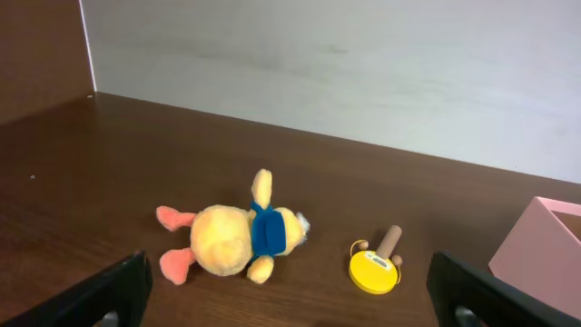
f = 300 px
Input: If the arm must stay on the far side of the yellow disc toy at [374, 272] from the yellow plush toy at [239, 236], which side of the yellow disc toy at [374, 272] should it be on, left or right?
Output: right
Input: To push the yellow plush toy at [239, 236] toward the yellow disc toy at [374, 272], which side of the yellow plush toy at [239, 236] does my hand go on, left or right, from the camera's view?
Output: left
